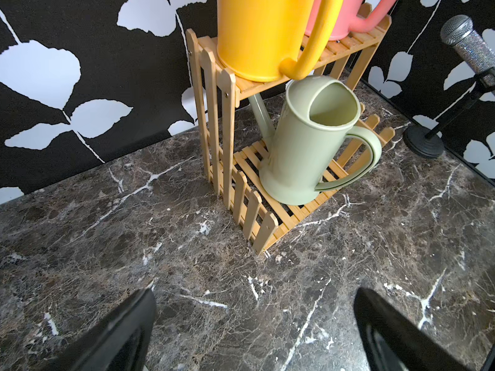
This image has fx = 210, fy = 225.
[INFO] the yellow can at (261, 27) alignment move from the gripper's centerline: right 0.8 centimetres / up 11.8 centimetres
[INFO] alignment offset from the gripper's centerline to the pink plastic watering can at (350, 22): right 12.3 centimetres / up 13.6 centimetres
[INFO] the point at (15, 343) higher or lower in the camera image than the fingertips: lower
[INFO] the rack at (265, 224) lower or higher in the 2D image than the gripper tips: higher
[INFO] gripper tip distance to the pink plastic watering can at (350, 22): 31.6 centimetres
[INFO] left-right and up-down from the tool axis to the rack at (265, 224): right 1.8 centimetres / down 9.9 centimetres
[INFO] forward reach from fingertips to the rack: 17.5 centimetres
